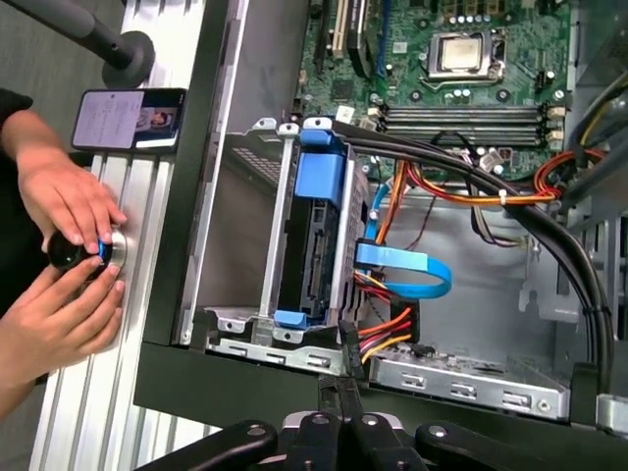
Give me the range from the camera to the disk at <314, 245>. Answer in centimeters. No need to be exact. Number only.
23
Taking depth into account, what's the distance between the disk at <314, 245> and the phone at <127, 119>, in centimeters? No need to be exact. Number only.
37
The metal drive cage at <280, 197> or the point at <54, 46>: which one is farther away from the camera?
point at <54, 46>
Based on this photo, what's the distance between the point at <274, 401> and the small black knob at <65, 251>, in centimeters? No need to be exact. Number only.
34
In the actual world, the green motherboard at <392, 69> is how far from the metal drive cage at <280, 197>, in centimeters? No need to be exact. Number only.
22
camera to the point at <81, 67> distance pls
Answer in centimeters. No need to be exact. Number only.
163
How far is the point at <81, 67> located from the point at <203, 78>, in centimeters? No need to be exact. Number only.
178
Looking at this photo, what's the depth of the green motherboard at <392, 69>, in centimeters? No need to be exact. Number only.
37
